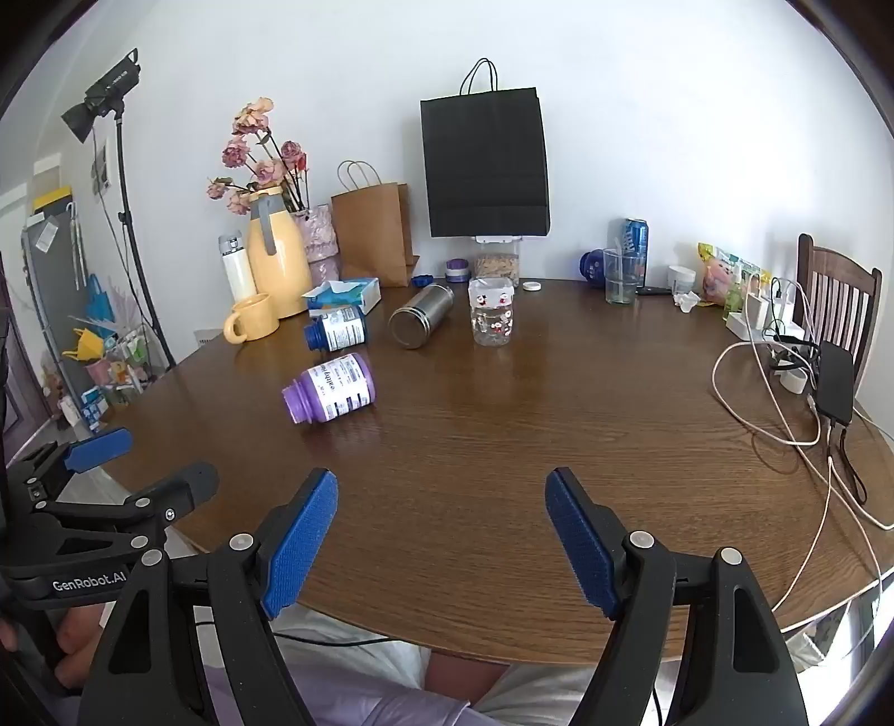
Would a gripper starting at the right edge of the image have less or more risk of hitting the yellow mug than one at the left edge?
Less
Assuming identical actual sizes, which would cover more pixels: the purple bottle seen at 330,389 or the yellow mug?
The purple bottle
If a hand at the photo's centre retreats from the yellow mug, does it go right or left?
Right
